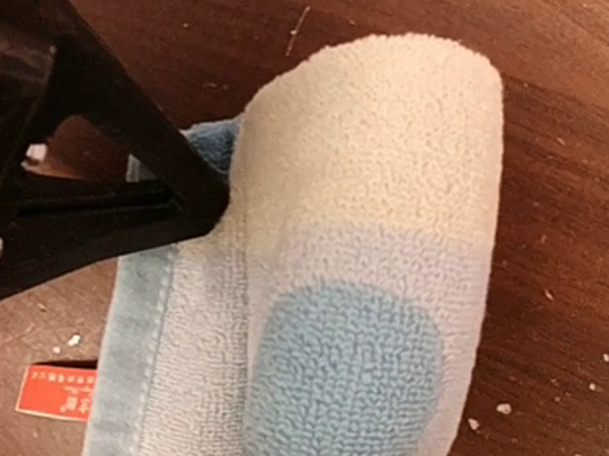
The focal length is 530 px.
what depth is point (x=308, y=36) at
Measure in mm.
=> Approximately 155 mm.
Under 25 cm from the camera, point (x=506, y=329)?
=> Yes.
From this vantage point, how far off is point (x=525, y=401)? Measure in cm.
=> Approximately 14.2 cm.
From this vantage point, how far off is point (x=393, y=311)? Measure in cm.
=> Approximately 9.2 cm.
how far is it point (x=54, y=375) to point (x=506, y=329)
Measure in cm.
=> Approximately 13.7 cm.
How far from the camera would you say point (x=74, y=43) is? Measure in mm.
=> Approximately 73 mm.
